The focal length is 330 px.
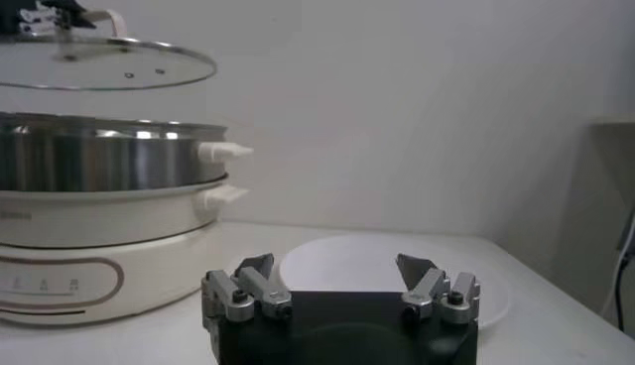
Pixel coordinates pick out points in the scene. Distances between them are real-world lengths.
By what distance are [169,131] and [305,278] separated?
26.3 cm

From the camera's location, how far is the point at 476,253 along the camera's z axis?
2.125ft

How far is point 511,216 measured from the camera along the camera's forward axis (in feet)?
2.502

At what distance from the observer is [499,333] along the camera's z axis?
14.45 inches

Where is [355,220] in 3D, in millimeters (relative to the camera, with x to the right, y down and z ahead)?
(82, 88, 776)

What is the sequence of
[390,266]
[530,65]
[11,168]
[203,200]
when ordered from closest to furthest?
[11,168], [203,200], [390,266], [530,65]

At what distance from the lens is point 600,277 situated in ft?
2.578

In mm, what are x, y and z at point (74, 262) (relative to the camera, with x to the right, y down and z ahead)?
(-251, 80, 328)

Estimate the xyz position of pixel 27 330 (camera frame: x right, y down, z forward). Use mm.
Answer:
(-308, 154, 338)

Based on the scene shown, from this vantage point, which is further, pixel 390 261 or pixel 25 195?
pixel 390 261

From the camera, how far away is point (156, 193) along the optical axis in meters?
0.356

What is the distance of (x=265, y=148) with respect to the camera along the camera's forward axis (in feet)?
2.484

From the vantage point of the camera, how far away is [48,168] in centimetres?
30.8

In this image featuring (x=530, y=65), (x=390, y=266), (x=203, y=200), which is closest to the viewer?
(x=203, y=200)

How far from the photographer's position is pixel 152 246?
36.3 cm

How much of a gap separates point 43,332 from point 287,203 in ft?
1.637

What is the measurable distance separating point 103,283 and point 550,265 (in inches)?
35.71

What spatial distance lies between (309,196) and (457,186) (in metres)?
0.348

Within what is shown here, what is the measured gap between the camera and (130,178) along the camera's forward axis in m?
0.337

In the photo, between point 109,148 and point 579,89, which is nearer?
point 109,148

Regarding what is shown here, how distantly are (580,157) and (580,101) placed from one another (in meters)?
0.124

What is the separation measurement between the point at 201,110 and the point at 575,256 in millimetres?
956

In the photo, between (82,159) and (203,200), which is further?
(203,200)
